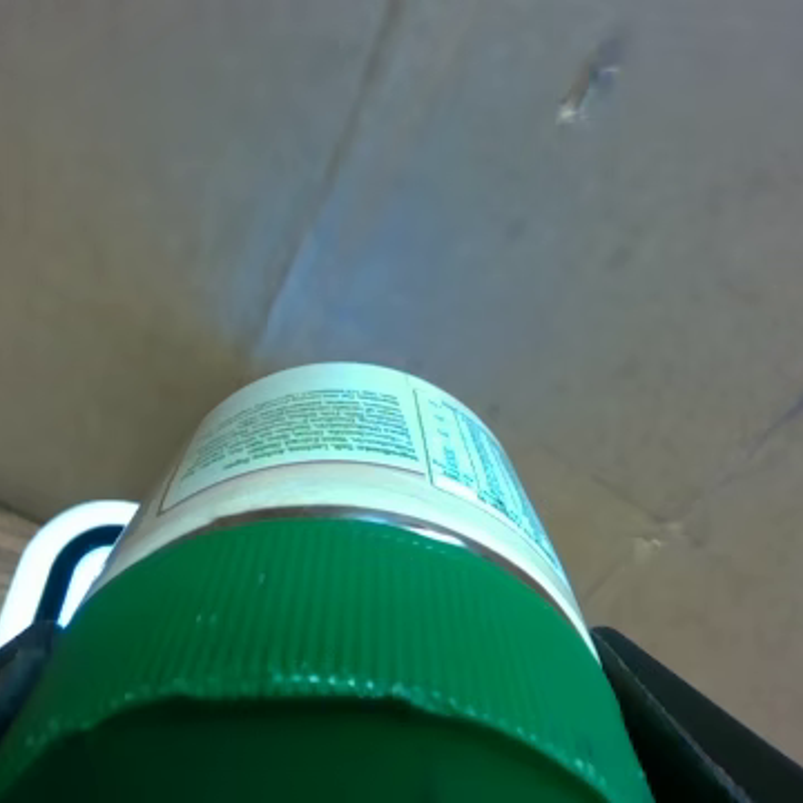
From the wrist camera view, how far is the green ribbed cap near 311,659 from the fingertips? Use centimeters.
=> Estimated at 3.7 cm.
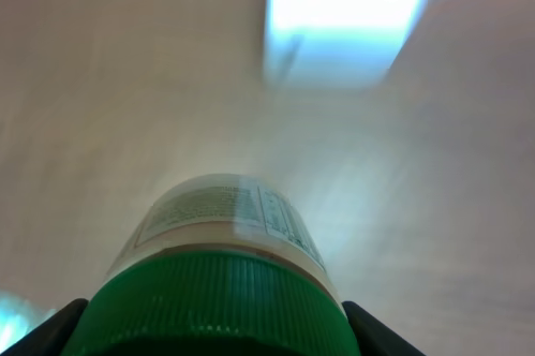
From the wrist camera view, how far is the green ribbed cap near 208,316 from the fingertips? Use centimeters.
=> Estimated at 3.8 cm.
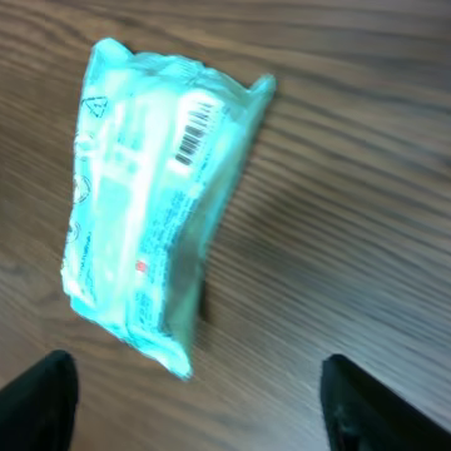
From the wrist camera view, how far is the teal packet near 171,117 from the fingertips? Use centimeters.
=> Estimated at 9.5 cm.
